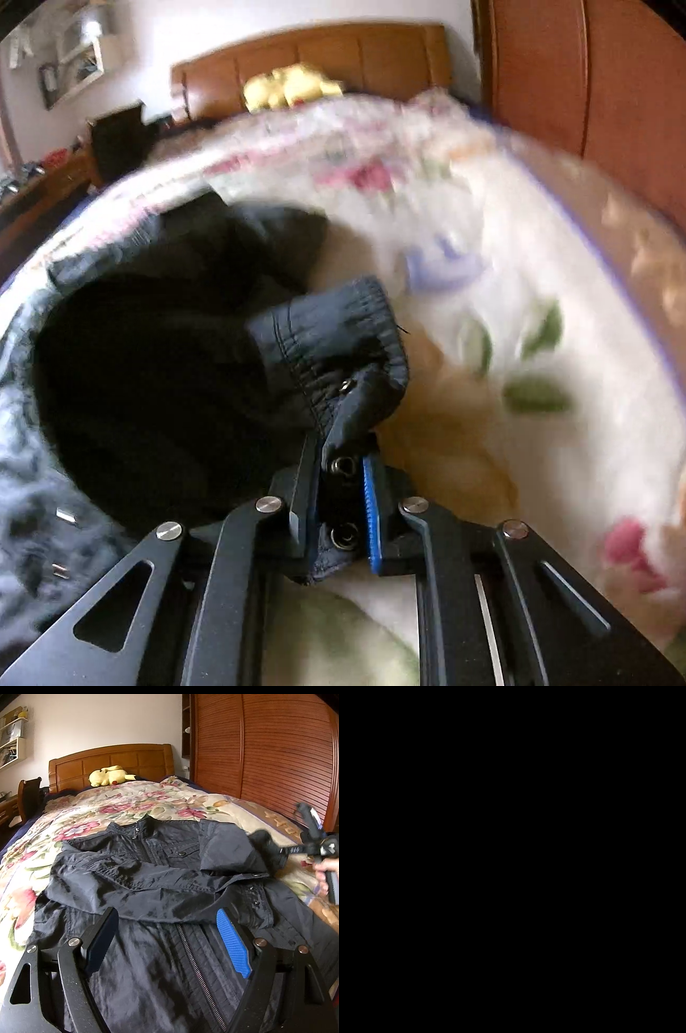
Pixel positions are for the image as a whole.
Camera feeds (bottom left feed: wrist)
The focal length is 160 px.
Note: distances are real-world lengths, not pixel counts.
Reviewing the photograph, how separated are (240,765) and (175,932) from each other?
113.8 centimetres

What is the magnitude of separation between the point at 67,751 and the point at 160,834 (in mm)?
1719

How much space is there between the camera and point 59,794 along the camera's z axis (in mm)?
1184

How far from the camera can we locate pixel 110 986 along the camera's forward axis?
0.453 feet

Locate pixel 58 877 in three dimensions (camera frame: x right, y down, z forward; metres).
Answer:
(-0.250, 0.029, 0.298)

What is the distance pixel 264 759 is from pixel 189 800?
55.9 cm

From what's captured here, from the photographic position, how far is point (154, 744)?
1487 millimetres

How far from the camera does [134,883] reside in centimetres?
31.0

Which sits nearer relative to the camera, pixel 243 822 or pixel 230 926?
pixel 230 926

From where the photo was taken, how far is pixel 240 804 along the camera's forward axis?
2.214 ft

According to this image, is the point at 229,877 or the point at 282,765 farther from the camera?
the point at 282,765

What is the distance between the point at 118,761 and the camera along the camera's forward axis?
1.405m

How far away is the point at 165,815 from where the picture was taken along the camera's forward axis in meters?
0.661

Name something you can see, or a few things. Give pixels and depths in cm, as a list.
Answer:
- wooden headboard [111, 762]: 138.5 cm
- yellow plush toy [109, 776]: 130.1 cm
- slatted wooden wardrobe [276, 754]: 59.0 cm
- black zip jacket [161, 877]: 32.7 cm
- floral bedspread [124, 806]: 89.1 cm

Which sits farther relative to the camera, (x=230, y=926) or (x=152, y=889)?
(x=152, y=889)

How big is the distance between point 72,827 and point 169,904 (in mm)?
630

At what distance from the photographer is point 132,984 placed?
141mm

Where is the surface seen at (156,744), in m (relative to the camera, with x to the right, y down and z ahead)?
(-0.144, -1.366, 1.470)
